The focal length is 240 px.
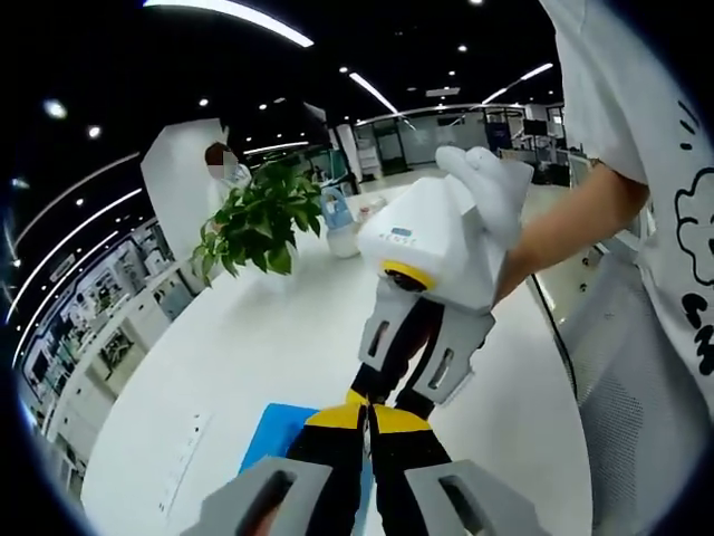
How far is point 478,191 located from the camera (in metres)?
0.085

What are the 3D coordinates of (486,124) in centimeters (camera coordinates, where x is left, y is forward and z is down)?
(-274.0, 396.2, -378.7)

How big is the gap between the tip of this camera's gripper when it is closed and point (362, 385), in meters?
0.044

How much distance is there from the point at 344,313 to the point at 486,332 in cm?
37.5

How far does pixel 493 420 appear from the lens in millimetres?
219

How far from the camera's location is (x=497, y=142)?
4025 millimetres

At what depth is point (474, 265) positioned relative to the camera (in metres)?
0.091

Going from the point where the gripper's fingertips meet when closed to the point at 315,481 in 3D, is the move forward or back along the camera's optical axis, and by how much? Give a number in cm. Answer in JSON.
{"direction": "back", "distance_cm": 7.1}

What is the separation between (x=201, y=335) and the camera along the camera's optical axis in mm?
553

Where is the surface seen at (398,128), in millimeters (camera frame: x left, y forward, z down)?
(-705, 4604, -3751)

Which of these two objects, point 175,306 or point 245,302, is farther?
point 175,306

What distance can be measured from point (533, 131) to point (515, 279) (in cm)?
439.1

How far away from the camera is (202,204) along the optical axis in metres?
2.244

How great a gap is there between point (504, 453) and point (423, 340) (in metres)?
0.184

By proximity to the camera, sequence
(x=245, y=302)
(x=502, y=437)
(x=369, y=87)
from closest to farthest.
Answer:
(x=502, y=437)
(x=245, y=302)
(x=369, y=87)

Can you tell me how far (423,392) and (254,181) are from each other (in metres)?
0.602

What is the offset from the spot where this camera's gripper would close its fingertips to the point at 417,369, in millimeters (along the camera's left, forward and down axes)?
(-28, 28, -6)

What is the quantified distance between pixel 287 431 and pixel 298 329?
23.2 cm

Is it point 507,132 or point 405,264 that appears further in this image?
point 507,132

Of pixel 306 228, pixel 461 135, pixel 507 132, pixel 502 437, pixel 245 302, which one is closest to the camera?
pixel 502 437

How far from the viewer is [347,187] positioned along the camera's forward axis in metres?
2.009

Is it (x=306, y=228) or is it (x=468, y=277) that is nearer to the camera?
(x=468, y=277)

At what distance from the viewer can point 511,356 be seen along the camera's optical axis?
0.283m

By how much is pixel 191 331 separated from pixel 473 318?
797mm

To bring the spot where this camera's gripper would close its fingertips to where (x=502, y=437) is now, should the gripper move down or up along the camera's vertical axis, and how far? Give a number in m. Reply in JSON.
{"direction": "down", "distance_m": 0.113}

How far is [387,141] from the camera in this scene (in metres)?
4.762

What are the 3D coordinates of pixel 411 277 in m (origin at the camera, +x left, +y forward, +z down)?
(-0.018, 0.100, -0.004)
